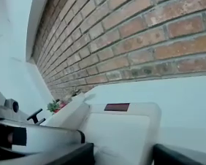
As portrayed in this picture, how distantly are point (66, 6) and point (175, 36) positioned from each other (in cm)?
60.8

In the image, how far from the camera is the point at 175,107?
205mm

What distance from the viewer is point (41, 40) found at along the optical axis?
3.708ft

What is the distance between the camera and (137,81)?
1.494 ft

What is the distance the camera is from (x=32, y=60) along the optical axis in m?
1.890

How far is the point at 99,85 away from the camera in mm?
660

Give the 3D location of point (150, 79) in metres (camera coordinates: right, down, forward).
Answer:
(0.184, -0.012, 0.406)

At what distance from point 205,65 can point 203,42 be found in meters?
0.069

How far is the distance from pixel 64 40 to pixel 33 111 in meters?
1.746

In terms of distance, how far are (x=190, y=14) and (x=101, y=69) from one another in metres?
0.460

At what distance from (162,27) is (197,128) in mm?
294

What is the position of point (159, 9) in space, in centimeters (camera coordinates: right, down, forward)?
(15.9, -22.2, 27.2)

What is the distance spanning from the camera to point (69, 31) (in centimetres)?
67.3

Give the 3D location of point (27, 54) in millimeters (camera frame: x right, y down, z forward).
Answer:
(-1144, -428, 1544)

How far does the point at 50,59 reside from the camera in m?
1.150

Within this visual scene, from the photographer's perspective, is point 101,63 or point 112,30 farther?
point 101,63

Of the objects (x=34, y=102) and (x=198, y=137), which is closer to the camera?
(x=198, y=137)

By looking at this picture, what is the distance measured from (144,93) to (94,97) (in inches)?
9.65

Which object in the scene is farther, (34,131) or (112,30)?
(112,30)

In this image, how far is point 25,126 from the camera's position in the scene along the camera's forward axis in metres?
0.097

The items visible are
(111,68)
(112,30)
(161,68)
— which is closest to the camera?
(161,68)

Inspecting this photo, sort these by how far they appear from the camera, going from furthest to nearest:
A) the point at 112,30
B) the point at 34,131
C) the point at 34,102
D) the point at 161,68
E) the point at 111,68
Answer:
the point at 34,102 → the point at 111,68 → the point at 112,30 → the point at 161,68 → the point at 34,131

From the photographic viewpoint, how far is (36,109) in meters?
1.943
